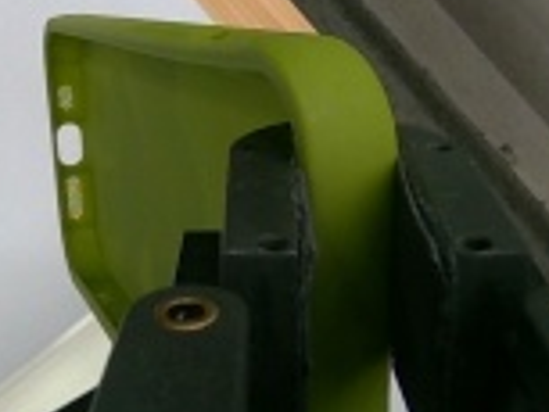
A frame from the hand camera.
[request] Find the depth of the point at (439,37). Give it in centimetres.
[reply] The point at (439,37) sits about 169.2 cm away.
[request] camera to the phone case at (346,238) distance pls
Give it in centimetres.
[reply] Roughly 9.3 cm.
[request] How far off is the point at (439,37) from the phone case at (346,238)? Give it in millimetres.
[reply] I'd say 1681 mm.
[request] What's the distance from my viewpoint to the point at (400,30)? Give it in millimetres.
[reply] Depth: 1637 mm.
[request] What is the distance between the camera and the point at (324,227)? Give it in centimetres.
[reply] I'd estimate 9.2 cm.
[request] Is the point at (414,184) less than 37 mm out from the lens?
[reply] no
